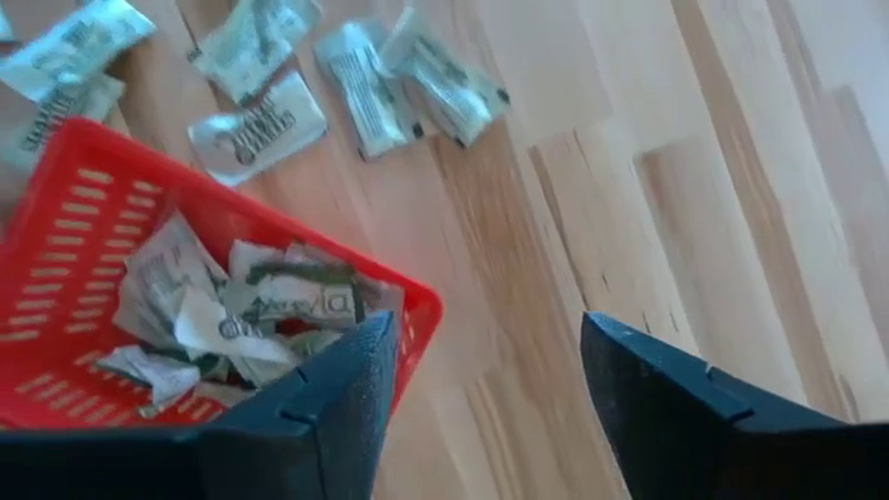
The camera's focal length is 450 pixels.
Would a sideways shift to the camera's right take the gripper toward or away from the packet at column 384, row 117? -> away from
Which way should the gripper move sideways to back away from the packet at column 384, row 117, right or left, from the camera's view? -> right
